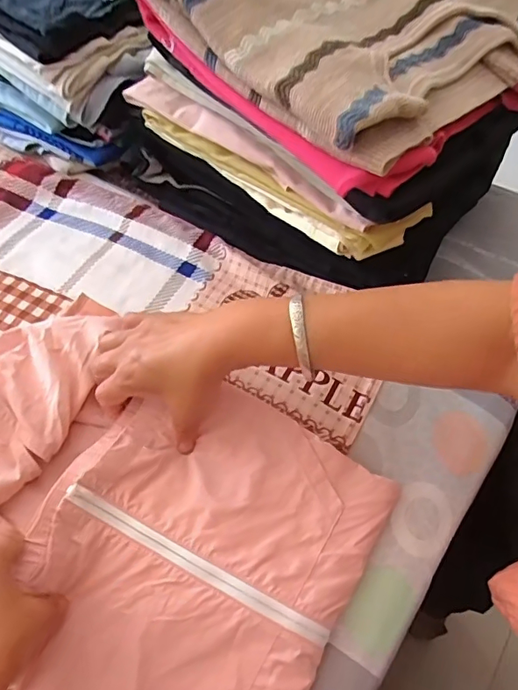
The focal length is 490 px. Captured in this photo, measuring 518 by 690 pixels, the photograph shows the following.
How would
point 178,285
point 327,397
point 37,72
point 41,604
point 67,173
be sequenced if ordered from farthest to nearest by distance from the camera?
point 67,173
point 37,72
point 178,285
point 327,397
point 41,604

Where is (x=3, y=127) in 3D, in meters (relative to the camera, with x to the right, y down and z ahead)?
(-0.330, -0.278, 0.714)

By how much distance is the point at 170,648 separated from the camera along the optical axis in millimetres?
339

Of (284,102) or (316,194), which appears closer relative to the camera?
(284,102)

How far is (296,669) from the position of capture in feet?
1.095

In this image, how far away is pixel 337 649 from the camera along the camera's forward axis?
362mm

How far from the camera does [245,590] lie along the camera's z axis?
1.155 ft

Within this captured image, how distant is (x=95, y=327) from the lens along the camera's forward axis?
0.466 metres

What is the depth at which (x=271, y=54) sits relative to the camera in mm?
427

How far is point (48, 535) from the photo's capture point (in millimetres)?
348

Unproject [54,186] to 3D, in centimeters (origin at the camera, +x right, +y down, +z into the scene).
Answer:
(-24.1, -18.5, 64.3)

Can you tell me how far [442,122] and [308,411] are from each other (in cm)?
27.3

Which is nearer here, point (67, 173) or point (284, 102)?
point (284, 102)

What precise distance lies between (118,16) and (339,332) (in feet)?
1.671

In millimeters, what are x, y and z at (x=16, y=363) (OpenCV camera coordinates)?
(-207, 20, 447)

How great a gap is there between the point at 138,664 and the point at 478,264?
0.535 m

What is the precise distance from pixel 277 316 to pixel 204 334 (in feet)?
0.182

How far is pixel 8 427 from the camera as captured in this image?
416 mm

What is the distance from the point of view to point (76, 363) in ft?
1.460

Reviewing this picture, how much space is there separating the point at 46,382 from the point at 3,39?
1.381 feet

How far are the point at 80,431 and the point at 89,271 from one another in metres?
0.195

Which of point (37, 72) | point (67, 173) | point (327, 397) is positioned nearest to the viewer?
point (327, 397)

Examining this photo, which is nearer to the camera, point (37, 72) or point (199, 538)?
point (199, 538)
